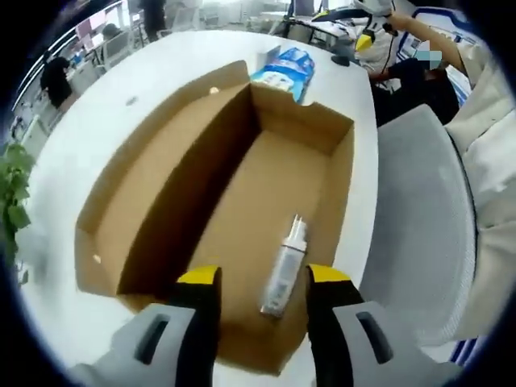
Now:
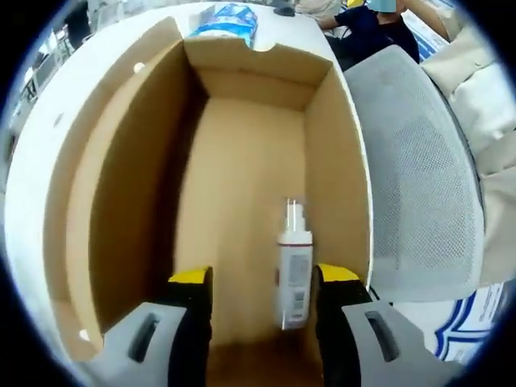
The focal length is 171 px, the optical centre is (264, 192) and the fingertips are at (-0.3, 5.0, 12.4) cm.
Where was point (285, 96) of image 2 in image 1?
[318, 142]
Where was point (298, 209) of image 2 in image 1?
[302, 225]
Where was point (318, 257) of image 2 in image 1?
[307, 261]
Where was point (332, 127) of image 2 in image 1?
[340, 172]
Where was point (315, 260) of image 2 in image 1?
[304, 262]
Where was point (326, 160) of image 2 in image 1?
[330, 194]
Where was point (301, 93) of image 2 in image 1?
[330, 142]
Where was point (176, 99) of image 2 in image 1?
[236, 128]
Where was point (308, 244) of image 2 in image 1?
[302, 251]
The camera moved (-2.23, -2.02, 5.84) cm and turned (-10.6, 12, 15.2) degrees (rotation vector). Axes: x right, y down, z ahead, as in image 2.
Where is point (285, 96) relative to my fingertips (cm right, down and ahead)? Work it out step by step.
Match in image 1: (318, 142)
Lens distortion: significant, but it mostly cancels in the depth
Corrected for the turn = (318, 142) rotated by (10.6, -12, -15.2) degrees = (264, 99)
Disparity in x = 264 - 285 = -21 px
Pixels from centre = 264 - 264 = 0 px
Depth = (focal length * move right - pixels from centre * move ahead) / disparity = (171 * (-2.23) - 0 * 5.84) / (-21) = (-381.33 - 0) / (-21) = -381.33 / (-21) = 18.2 cm
Right of the camera: about 2.6 cm
Down from the camera: about -11.6 cm
Offset = (right, down, depth) - fingertips = (2.6, -11.6, 18.2) - (-0.3, 5.0, 12.4) = (2.9, -16.6, 5.8) cm
If I closed now, would that point be between the fingertips? no
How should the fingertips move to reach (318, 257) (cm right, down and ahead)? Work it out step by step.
Match in image 1: (307, 261)
Lens distortion: small
Corrected for the turn = (307, 261) rotated by (10.6, -12, -15.2) degrees = (281, 217)
Disparity in y = 217 - 257 = -40 px
Pixels from centre = 217 - 192 = 25 px
Depth = (focal length * move down - pixels from centre * move ahead) / disparity = (171 * (-2.02) - 25 * 5.84) / (-40) = (-345.42 - 146) / (-40) = -491.42 / (-40) = 12.3 cm
Right of the camera: about 4.2 cm
Down from the camera: about 5.2 cm
Offset = (right, down, depth) - fingertips = (4.2, 5.2, 12.3) - (-0.3, 5.0, 12.4) = (4.5, 0.2, -0.1) cm
If I closed now, would that point be between the fingertips? maybe
